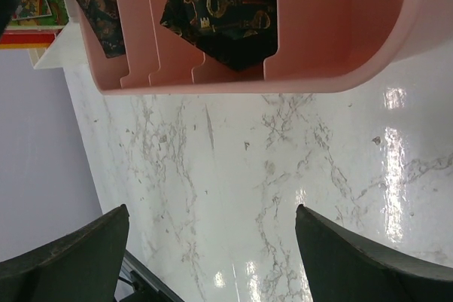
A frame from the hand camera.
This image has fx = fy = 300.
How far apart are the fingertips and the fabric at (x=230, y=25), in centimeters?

roughly 8.7 cm

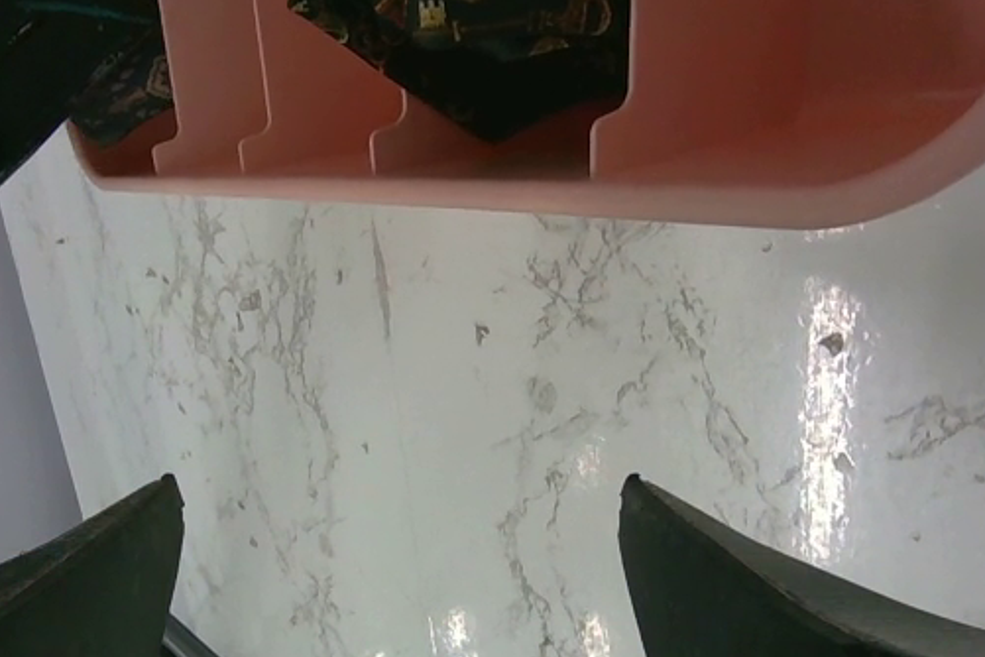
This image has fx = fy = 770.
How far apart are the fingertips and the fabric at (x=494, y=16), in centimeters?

roughly 8.6 cm

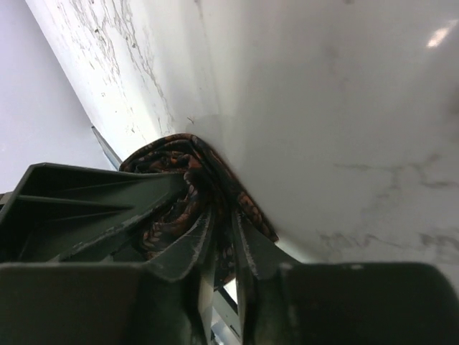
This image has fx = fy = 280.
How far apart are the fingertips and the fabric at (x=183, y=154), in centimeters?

roughly 3.9 cm

